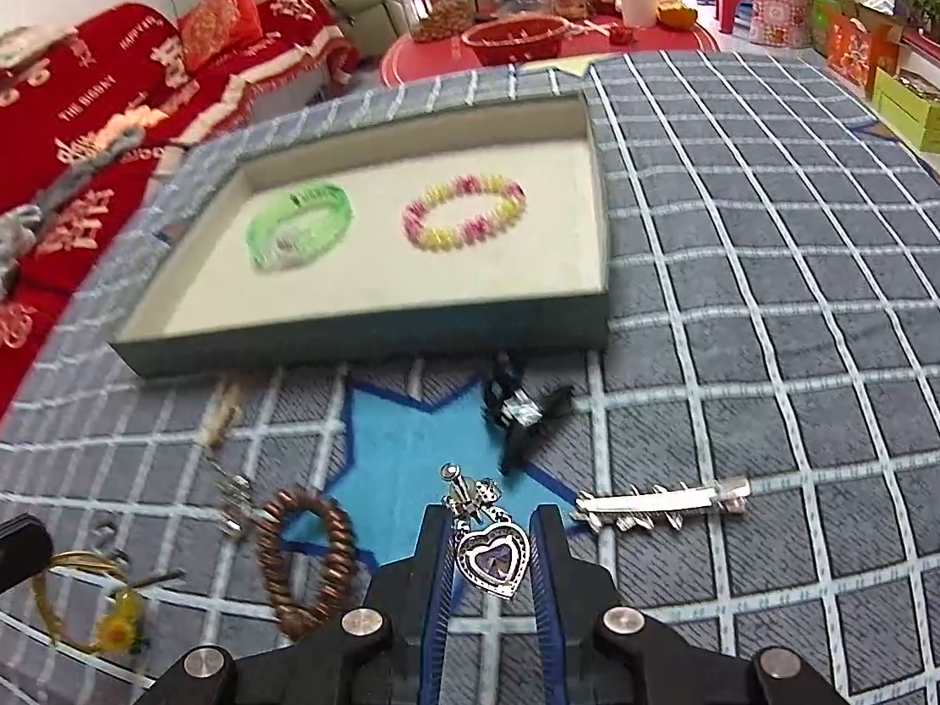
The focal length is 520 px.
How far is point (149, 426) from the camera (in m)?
0.255
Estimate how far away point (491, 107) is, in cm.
32.8
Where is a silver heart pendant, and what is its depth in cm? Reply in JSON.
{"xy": [494, 557], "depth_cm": 12.1}
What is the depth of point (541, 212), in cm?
28.6
